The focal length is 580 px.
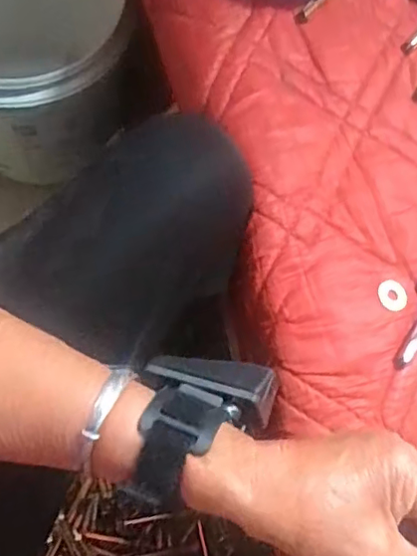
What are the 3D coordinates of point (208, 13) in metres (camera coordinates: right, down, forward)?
(0.000, -0.208, 0.443)

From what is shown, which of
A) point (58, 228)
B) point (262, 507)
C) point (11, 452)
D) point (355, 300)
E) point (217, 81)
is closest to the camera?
point (262, 507)

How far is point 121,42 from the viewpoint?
59.7 centimetres

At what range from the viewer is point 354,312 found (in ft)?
1.261

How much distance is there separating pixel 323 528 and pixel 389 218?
0.762 ft

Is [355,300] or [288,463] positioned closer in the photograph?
[288,463]

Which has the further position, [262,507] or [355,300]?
[355,300]

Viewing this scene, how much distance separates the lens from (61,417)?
0.282 meters

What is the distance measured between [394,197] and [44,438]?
0.935 feet

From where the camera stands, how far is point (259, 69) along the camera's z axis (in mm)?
429

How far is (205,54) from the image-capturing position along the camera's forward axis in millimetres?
434

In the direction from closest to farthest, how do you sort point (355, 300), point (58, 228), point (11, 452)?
point (11, 452) → point (58, 228) → point (355, 300)

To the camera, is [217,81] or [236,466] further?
[217,81]

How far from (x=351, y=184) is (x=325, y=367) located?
137 mm

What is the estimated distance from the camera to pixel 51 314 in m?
0.356

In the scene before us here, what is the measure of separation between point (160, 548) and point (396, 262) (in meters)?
0.399

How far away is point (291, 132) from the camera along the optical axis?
416mm

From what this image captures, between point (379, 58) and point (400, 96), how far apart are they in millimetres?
40

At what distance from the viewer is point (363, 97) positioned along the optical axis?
1.435ft

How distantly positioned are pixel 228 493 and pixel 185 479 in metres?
0.020

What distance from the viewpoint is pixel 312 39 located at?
1.440 ft

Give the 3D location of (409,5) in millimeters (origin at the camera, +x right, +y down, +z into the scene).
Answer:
(171, -231, 466)

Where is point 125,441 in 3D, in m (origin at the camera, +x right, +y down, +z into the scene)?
(-0.038, 0.075, 0.275)
